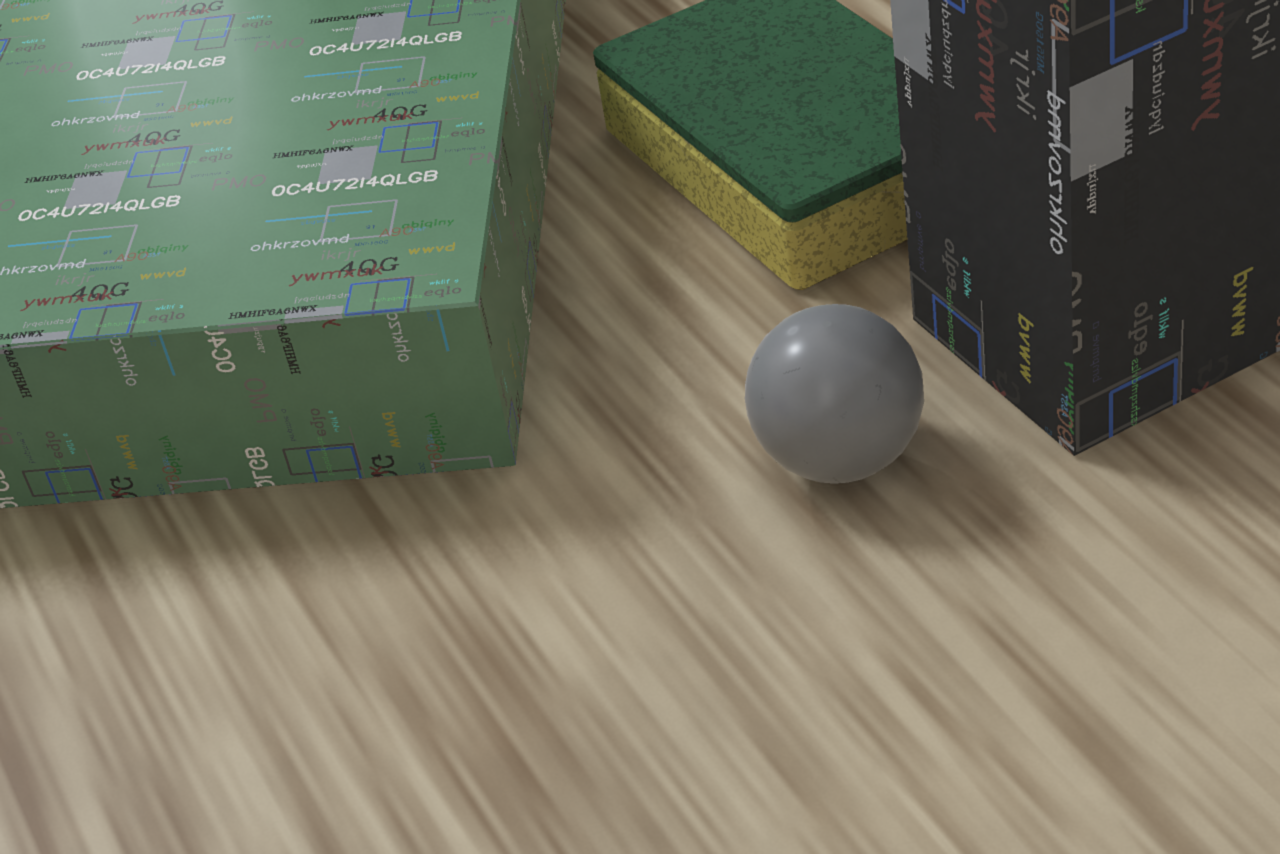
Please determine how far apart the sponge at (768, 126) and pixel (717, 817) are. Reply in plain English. It comes to 21.7cm.
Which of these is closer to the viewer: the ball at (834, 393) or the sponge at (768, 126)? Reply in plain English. The nearer one is the ball.
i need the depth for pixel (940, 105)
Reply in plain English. 51.6cm from the camera.
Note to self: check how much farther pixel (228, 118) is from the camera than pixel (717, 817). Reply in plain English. Just about 13.7cm.
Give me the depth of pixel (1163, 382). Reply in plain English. Roughly 53.3cm.
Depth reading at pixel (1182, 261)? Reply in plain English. 51.2cm or so.
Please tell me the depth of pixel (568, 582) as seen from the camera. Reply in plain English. Close to 52.3cm.
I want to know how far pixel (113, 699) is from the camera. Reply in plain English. Its depth is about 51.4cm.
